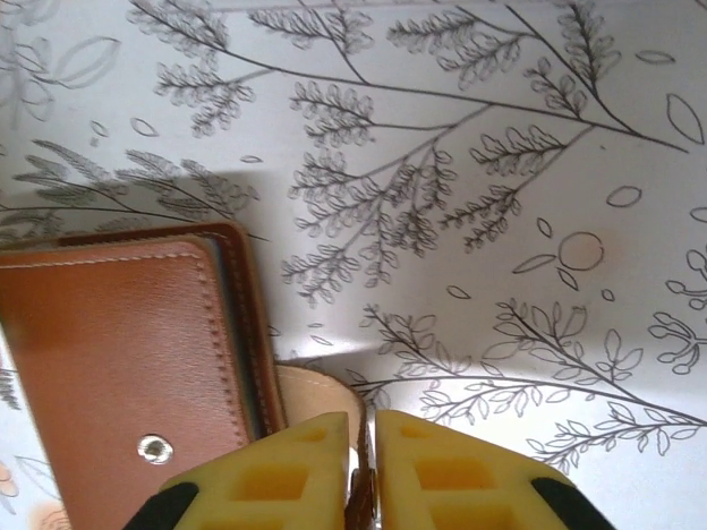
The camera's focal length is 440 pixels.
The 3D distance between the spot at (56, 131) and the spot at (83, 280) comes to 0.045 m.
As far as I can tell, the spot at (393, 454) is 0.071 m from the camera.
From where the picture was taken, the spot at (83, 280) is about 0.101 m away.
In this image, the depth of the spot at (398, 83) is roughly 0.093 m.
The spot at (451, 254) lies at roughly 0.102 m from the camera.
The distance from the spot at (145, 22) to the spot at (451, 254) is 0.089 m.
The distance from the camera to the spot at (585, 319) is 0.099 m.
